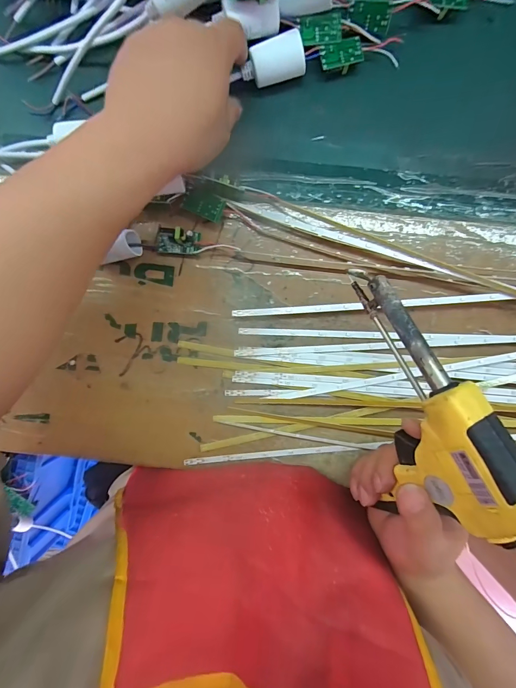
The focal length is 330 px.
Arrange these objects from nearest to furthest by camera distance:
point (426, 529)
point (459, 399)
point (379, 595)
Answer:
1. point (459, 399)
2. point (426, 529)
3. point (379, 595)

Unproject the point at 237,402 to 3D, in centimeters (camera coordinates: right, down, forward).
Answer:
(-2.0, 5.6, 31.7)

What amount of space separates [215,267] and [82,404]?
185 mm

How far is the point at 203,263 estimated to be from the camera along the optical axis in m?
0.310

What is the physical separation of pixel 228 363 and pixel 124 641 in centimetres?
20.2

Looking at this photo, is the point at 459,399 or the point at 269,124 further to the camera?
the point at 269,124

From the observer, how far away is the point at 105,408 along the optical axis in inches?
12.54

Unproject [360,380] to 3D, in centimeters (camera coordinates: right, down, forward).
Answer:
(9.5, 3.4, 30.8)

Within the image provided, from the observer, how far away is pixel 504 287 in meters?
0.280

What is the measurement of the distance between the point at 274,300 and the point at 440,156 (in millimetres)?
199

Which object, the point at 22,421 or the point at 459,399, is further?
the point at 22,421

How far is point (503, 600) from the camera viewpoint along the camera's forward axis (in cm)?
80.3

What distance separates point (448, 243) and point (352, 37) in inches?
7.69

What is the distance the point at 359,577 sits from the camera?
9.98 inches

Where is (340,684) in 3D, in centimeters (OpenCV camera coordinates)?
(4.8, 19.9, 19.4)

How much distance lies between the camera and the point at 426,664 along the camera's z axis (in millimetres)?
213

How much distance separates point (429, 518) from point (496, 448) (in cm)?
7.0

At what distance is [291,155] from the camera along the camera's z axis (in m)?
0.303

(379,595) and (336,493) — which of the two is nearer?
(379,595)

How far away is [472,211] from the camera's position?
30.4 cm

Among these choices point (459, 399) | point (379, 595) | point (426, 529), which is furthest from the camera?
point (379, 595)

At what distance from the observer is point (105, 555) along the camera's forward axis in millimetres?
234

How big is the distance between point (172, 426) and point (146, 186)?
21.2cm
